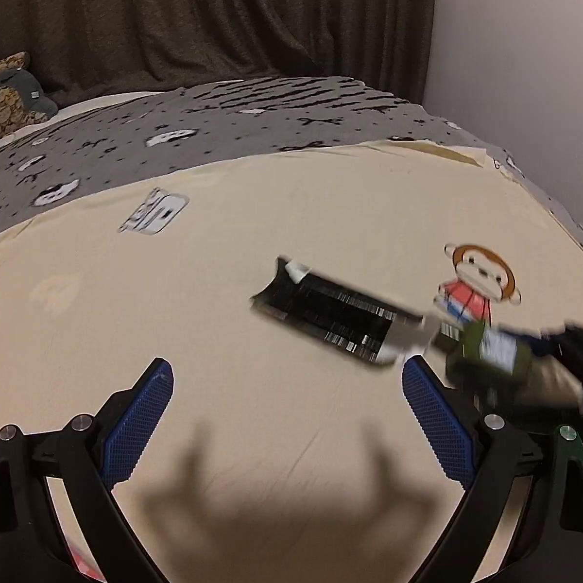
Looking at the grey patterned blanket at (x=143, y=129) and the carton, the camera sits closer to the carton.
The object referred to as the carton is roughly 13.3 centimetres long.
To fit around the carton, the fingers should spread 4.5 centimetres.
Measured point to point, the held bottle at (x=490, y=348) and the grey patterned blanket are 66.9 centimetres apart.
